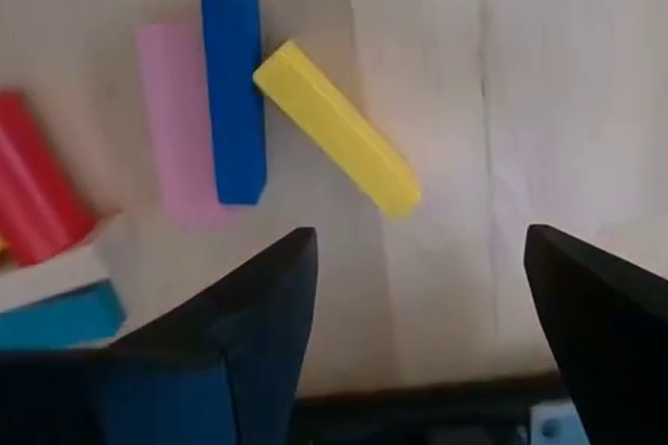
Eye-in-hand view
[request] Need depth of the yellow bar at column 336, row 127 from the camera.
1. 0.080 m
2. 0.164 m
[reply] 2.
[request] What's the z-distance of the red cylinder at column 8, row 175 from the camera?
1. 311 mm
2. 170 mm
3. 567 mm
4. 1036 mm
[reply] 2.
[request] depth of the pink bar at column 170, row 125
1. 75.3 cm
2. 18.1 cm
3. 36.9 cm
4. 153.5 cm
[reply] 2.
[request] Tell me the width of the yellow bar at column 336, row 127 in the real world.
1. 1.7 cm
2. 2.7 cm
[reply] 1.
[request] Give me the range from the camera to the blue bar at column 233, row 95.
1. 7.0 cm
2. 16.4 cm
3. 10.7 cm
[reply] 2.
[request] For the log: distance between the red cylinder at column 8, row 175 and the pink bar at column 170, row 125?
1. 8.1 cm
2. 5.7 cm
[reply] 2.
